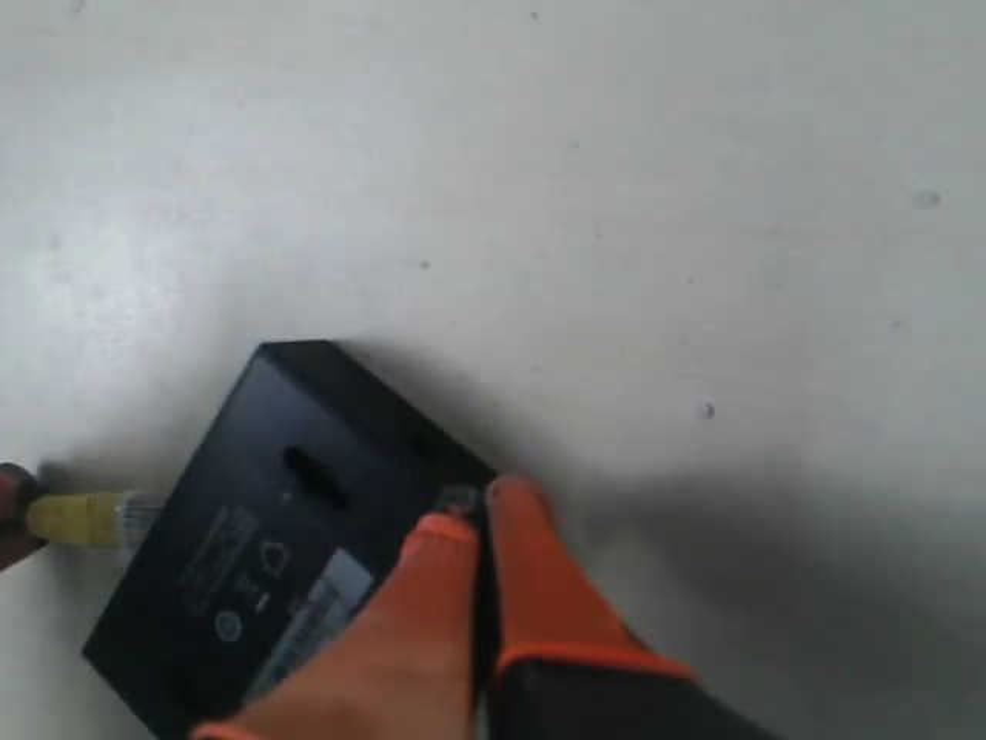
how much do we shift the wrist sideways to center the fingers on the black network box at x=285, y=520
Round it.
Left: 4 centimeters.
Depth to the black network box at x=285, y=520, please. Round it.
14 centimeters.
